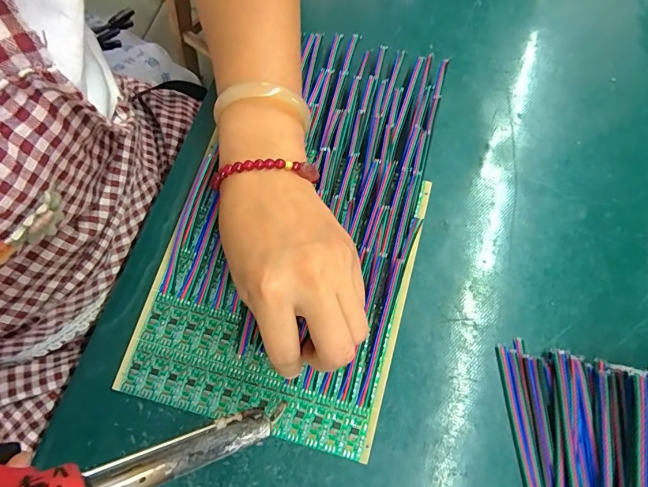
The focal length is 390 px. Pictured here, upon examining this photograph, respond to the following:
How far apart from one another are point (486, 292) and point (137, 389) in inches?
9.41

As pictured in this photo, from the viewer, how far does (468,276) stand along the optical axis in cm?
27.4

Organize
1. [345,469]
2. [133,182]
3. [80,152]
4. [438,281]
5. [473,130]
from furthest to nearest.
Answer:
[133,182]
[473,130]
[438,281]
[345,469]
[80,152]

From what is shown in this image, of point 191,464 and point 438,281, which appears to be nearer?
point 191,464

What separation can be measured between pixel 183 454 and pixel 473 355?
18.5 cm

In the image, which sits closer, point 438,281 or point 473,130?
point 438,281

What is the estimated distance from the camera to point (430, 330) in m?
0.27

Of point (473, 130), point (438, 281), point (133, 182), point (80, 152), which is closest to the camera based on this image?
point (80, 152)

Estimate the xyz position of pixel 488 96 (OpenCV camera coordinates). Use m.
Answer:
(0.130, -0.117, 0.311)

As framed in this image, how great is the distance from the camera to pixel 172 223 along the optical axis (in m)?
0.28

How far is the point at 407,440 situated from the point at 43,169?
0.25m

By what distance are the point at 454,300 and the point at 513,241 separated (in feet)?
0.21

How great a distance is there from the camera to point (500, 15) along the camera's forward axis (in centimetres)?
33.0

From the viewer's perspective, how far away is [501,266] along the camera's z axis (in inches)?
10.88

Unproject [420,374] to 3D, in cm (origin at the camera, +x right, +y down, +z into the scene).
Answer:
(6.4, 8.6, 25.8)

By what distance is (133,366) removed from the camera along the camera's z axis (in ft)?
0.81

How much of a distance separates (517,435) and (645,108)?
0.28m

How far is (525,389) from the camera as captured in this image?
0.26 m

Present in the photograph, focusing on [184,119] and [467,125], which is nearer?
[467,125]

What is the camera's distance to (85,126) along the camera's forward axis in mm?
206

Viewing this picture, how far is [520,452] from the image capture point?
0.25m

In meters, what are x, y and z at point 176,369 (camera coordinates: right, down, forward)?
(-0.095, 0.081, 0.250)

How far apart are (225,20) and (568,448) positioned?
13.47 inches
